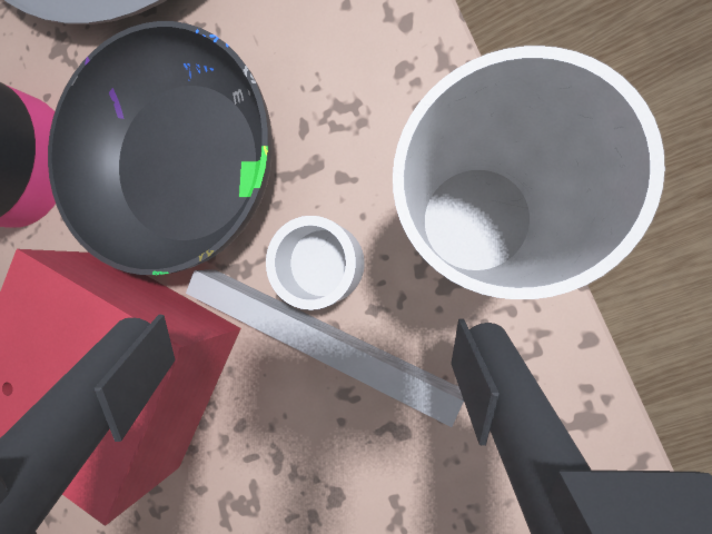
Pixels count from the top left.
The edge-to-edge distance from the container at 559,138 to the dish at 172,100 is 2 inches.
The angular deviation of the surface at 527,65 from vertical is 0 deg.
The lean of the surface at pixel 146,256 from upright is 35 deg.
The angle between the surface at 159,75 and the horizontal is 43 deg.
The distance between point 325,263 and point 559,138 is 3 inches.
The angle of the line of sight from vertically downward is 12 deg.
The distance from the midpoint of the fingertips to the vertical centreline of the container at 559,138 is 2 inches.
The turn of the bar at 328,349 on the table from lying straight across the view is 23 deg.
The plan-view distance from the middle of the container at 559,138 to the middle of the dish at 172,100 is 5 inches.
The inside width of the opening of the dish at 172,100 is 4 inches.
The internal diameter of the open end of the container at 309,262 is 1 inch.
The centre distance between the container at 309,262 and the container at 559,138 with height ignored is 2 inches.
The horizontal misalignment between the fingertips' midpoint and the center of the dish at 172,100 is 4 inches.
